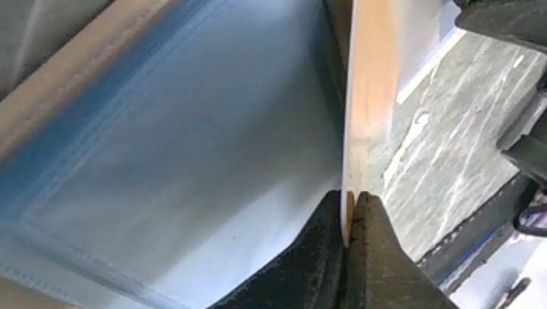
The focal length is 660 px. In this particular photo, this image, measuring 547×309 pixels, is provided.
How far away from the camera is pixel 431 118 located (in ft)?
0.771

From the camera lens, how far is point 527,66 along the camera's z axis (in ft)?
0.959

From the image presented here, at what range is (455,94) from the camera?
0.784ft

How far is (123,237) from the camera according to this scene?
122 millimetres

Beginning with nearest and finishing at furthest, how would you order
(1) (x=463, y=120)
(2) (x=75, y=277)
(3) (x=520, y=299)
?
(2) (x=75, y=277) → (1) (x=463, y=120) → (3) (x=520, y=299)

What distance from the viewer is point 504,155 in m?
0.339

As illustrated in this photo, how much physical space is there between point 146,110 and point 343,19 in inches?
1.89

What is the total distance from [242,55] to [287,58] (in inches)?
0.53

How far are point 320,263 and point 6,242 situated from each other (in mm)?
45

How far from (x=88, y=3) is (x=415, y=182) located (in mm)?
198

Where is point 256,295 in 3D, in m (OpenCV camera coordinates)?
(-0.002, 0.019, 0.089)

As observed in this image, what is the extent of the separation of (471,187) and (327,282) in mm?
284

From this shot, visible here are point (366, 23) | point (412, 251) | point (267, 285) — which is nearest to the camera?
point (267, 285)

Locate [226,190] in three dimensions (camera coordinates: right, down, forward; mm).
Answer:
(-9, 7, 140)

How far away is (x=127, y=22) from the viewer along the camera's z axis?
0.328 ft

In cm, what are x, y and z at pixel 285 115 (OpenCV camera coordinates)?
(0.3, -0.8, 13.9)

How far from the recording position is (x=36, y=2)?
9.1cm

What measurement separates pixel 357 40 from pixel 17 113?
0.222 ft

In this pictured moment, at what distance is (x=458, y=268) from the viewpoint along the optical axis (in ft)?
1.536

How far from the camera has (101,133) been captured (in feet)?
0.334

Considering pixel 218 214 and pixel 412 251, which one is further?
pixel 412 251

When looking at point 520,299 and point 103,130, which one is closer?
point 103,130
